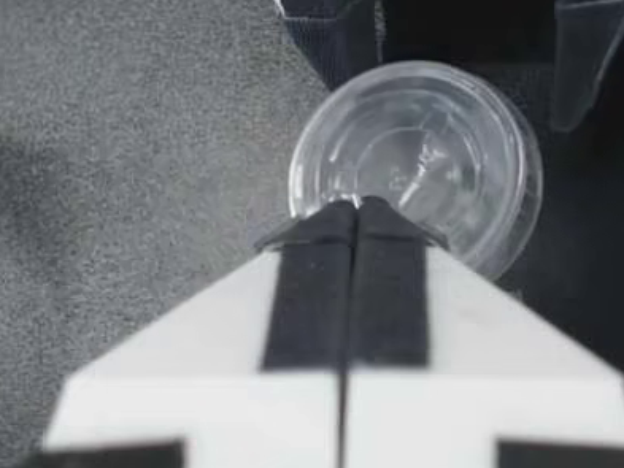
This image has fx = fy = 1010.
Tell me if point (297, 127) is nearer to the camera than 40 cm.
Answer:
Yes
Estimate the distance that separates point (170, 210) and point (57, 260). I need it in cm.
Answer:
3.2
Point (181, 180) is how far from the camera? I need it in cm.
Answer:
24.0
